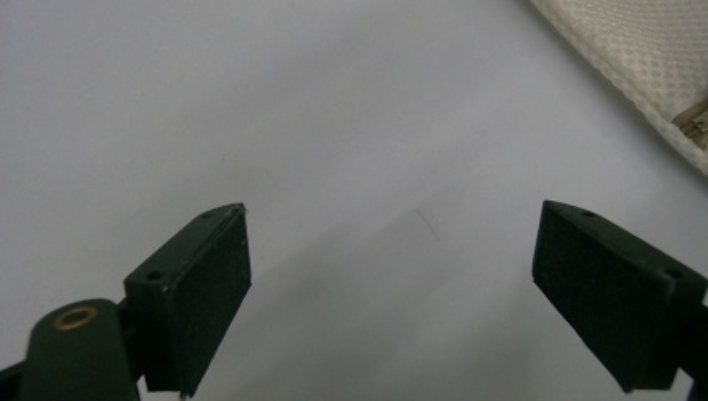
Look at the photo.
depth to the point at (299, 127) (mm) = 154
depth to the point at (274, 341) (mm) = 131
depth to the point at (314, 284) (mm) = 136
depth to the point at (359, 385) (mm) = 126
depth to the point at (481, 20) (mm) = 166
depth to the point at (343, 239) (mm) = 140
